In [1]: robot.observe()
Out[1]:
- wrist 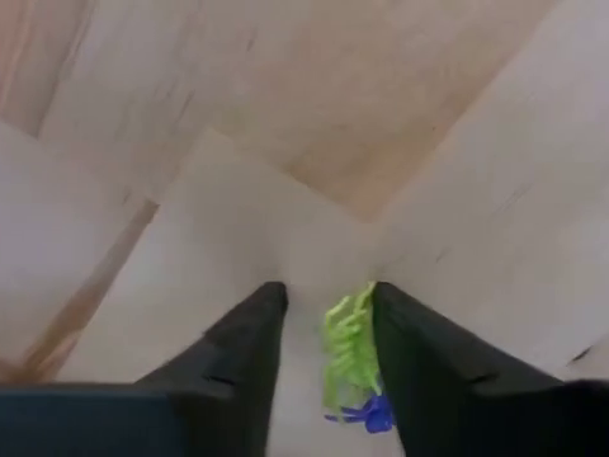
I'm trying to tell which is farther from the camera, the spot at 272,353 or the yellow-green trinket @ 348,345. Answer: The yellow-green trinket @ 348,345
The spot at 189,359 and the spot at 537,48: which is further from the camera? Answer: The spot at 537,48
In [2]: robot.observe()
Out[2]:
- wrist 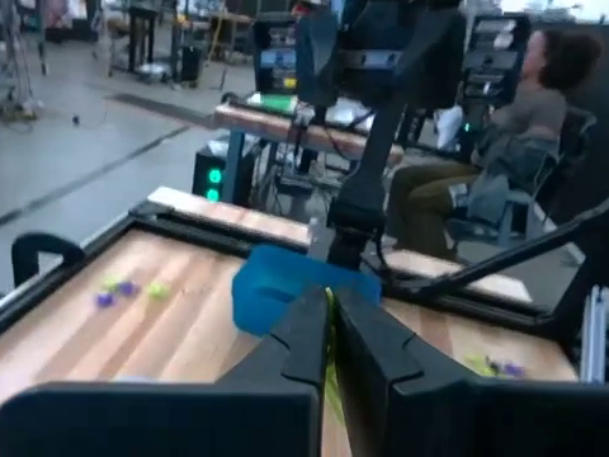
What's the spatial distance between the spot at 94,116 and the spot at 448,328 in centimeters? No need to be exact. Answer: 415 cm
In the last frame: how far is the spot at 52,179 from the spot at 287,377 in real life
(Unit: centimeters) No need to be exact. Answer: 307 cm
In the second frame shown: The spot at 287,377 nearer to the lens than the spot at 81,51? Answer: Yep
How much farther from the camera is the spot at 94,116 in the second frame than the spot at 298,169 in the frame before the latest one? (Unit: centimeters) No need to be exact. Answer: 381 cm
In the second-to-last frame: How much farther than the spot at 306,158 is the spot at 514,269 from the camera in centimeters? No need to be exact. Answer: 2 cm
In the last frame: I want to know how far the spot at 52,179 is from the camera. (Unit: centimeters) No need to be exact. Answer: 263 cm
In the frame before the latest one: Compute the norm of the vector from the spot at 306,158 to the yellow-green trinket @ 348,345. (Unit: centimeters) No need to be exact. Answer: 6 cm
